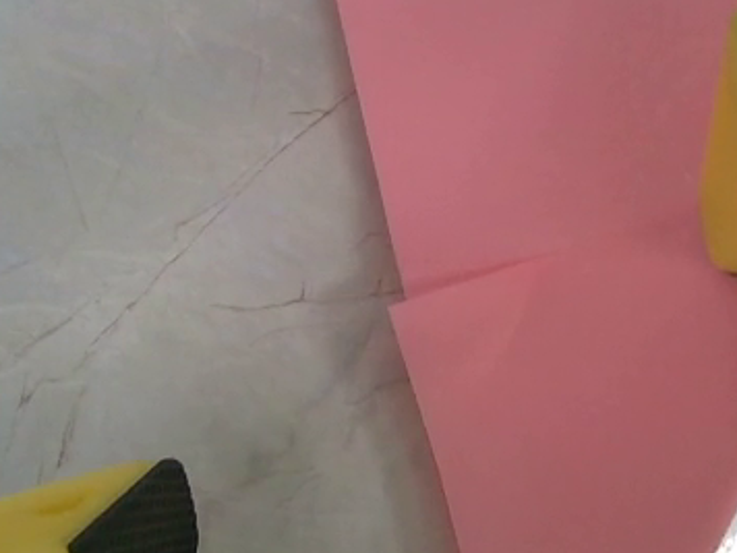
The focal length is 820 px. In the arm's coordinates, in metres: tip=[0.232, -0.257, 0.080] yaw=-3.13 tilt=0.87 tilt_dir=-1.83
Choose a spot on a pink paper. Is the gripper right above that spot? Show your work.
Pink paper: at (603, 390)
Spot straight below the gripper: (388, 508)
Error right in the image ≈ 0.033 m
Error up in the image ≈ 0.020 m
Image right, in the arm's axes = (cos(yaw), sin(yaw)) = (cos(-3.13), sin(-3.13)) = (-1.000, -0.012)
Image up, in the arm's axes = (-sin(yaw), cos(yaw)) = (0.012, -1.000)
Move = error right · image right + error up · image up = 0.033 · (-1.000, -0.012) + 0.020 · (0.012, -1.000) = (-0.033, -0.020) m
Target = tip + move = (0.232, -0.257) + (-0.033, -0.020) = (0.199, -0.277) m
Distance to move = √((-0.033)² + (-0.020)²) = 0.039 m
Lined up (within 0.02 m)? 0.039 ≥ 0.02, so no
